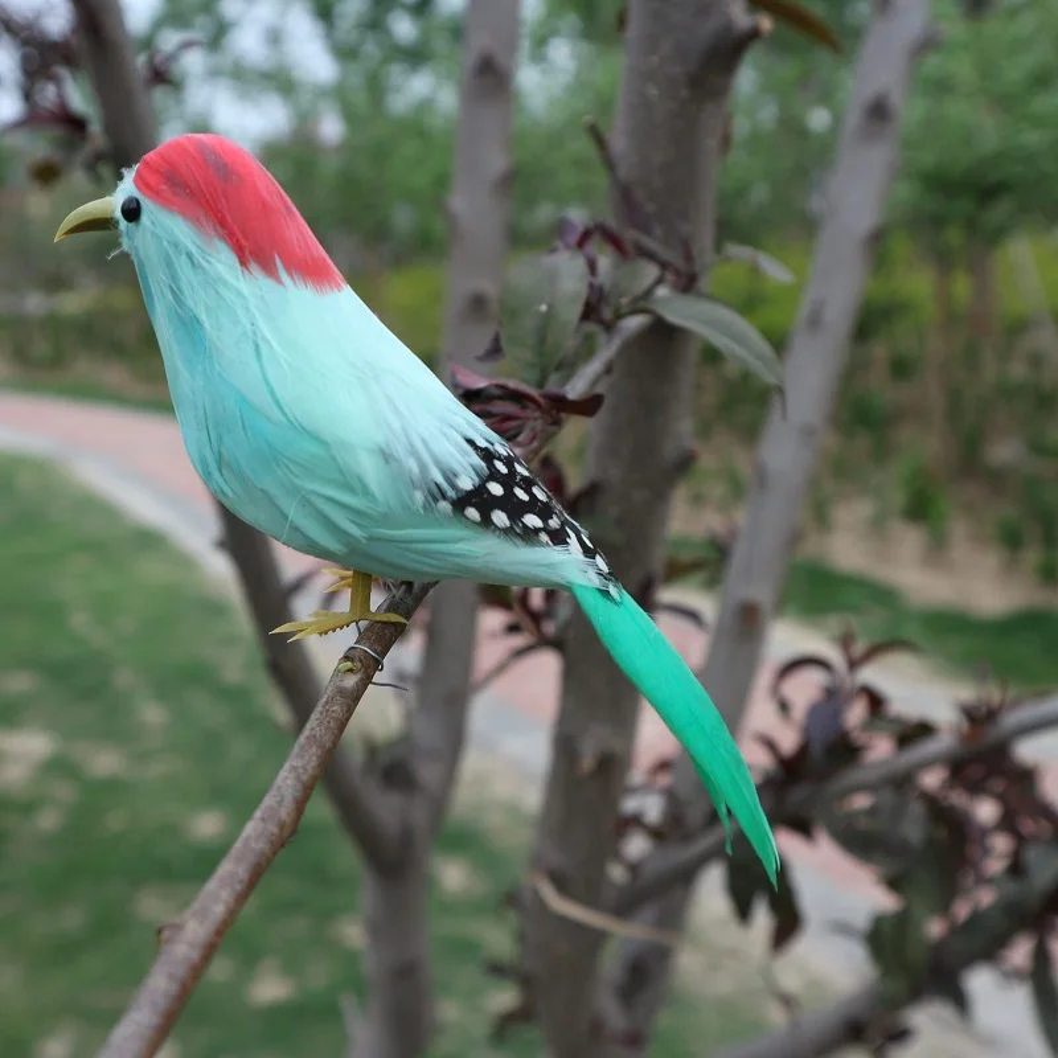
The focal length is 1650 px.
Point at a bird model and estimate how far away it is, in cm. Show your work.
Position in the image: (363, 430)
Edges: (119, 192), (775, 848)
Span in the image = √((775 - 119)² + (848 - 192)²) = 928 px
Real span ≈ 16.0 cm
Distance from the camera = focal length × real span / span in the image = 1650 × 16.0 / 928 = 28.4 cm
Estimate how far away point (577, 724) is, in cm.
39.8
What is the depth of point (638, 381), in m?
0.361
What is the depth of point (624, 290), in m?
0.338
